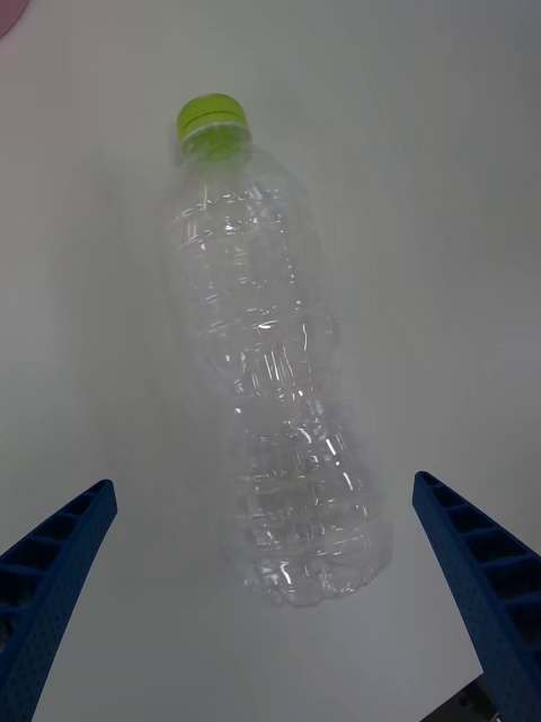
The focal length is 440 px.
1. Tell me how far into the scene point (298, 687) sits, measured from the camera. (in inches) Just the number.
7.2
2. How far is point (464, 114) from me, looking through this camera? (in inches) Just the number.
8.7
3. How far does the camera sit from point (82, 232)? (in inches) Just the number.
8.0
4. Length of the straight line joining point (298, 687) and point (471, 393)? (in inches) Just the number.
5.7
